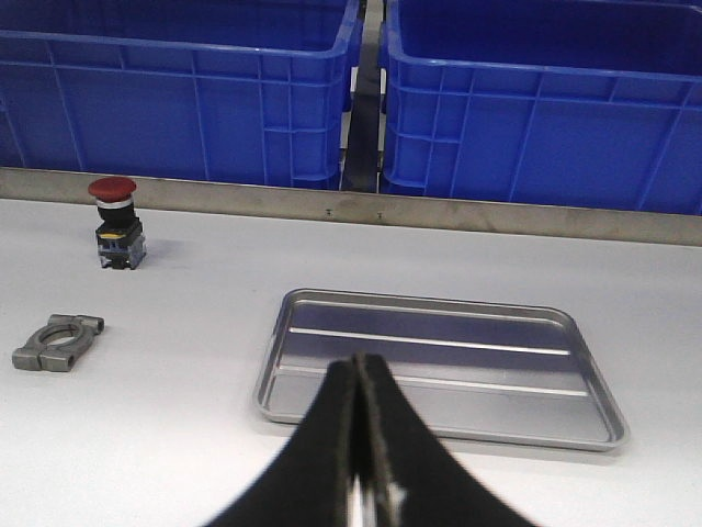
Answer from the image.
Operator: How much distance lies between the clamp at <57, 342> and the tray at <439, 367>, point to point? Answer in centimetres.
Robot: 27.3
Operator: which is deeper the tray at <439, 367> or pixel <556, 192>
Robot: pixel <556, 192>
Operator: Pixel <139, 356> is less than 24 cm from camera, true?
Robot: Nope.
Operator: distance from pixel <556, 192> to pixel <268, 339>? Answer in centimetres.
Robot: 33.1
